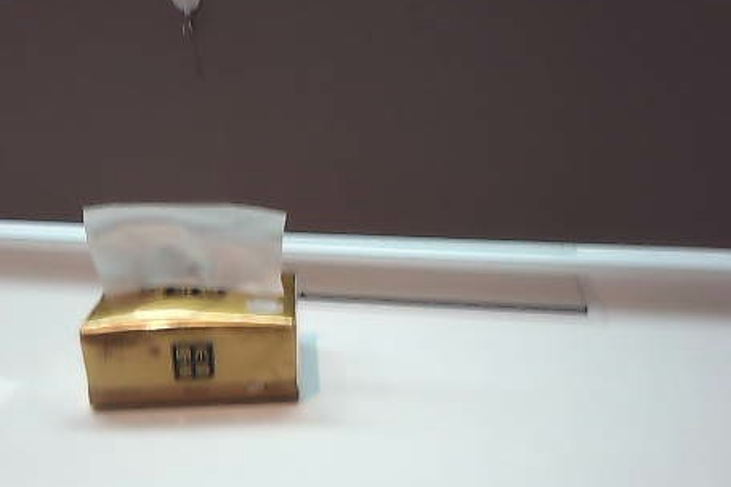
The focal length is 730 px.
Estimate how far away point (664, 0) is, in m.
0.62
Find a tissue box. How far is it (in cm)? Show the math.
Position in the image: (189, 356)
Edge pixels: (82, 347), (295, 336)
Span in pixels = √((295 - 82)² + (347 - 336)²) = 213 px
Physical span ≈ 13.1 cm
Distance from the camera = focal length × physical span / span in pixels = 730 × 13.1 / 213 = 44.9 cm
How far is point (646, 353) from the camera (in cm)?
55.5
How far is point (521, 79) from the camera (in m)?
0.66
